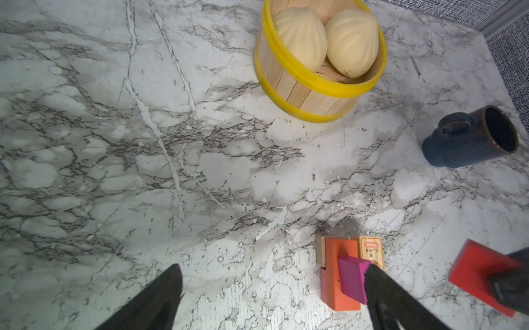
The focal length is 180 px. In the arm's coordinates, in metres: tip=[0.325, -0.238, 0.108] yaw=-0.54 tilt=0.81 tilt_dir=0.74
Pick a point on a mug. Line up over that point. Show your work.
Mug: pixel (476, 136)
Where the gripper would land: (241, 253)
Error right in the image ≈ 0.281 m
Error up in the image ≈ 0.125 m
Image right, in the arm's axes = (cos(yaw), sin(yaw)) = (cos(-0.54), sin(-0.54)) = (0.858, -0.514)
Image up, in the arm's axes = (-sin(yaw), cos(yaw)) = (0.514, 0.858)
Move = error right × image right + error up × image up = 0.281 × (0.858, -0.514) + 0.125 × (0.514, 0.858) = (0.305, -0.037) m
Target = tip + move = (0.325, -0.238) + (0.305, -0.037) = (0.630, -0.275) m
Length of the move = √(0.305² + (-0.037)²) = 0.307 m
Lined up already (within 0.02 m)? 0.307 ≥ 0.02, so no
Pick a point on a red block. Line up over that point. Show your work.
Red block: pixel (480, 263)
Where the gripper would land: (241, 253)
Error right in the image ≈ 0.141 m
Error up in the image ≈ 0.000 m
Image right, in the arm's axes = (cos(yaw), sin(yaw)) = (cos(-0.54), sin(-0.54)) = (0.858, -0.514)
Image up, in the arm's axes = (-sin(yaw), cos(yaw)) = (0.514, 0.858)
Move = error right × image right + error up × image up = 0.141 × (0.858, -0.514) + 0.000 × (0.514, 0.858) = (0.121, -0.072) m
Target = tip + move = (0.325, -0.238) + (0.121, -0.072) = (0.446, -0.310) m
Length of the move = √(0.121² + (-0.072)²) = 0.141 m
Lined up already (within 0.02 m)? 0.141 ≥ 0.02, so no
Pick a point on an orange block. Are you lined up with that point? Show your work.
Orange block: pixel (339, 246)
Where the gripper would land: (241, 253)
Error right in the image ≈ 0.094 m
Error up in the image ≈ 0.006 m
Image right, in the arm's axes = (cos(yaw), sin(yaw)) = (cos(-0.54), sin(-0.54)) = (0.858, -0.514)
Image up, in the arm's axes = (-sin(yaw), cos(yaw)) = (0.514, 0.858)
Move = error right × image right + error up × image up = 0.094 × (0.858, -0.514) + 0.006 × (0.514, 0.858) = (0.084, -0.043) m
Target = tip + move = (0.325, -0.238) + (0.084, -0.043) = (0.409, -0.281) m
Length of the move = √(0.084² + (-0.043)²) = 0.094 m
Lined up (within 0.02 m)? 0.094 ≥ 0.02, so no
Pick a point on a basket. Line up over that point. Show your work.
Basket: pixel (316, 98)
Where the gripper would land: (241, 253)
Error right in the image ≈ 0.074 m
Error up in the image ≈ 0.156 m
Image right, in the arm's axes = (cos(yaw), sin(yaw)) = (cos(-0.54), sin(-0.54)) = (0.858, -0.514)
Image up, in the arm's axes = (-sin(yaw), cos(yaw)) = (0.514, 0.858)
Move = error right × image right + error up × image up = 0.074 × (0.858, -0.514) + 0.156 × (0.514, 0.858) = (0.144, 0.096) m
Target = tip + move = (0.325, -0.238) + (0.144, 0.096) = (0.469, -0.142) m
Length of the move = √(0.144² + 0.096²) = 0.173 m
Lined up already (within 0.02 m)? 0.173 ≥ 0.02, so no
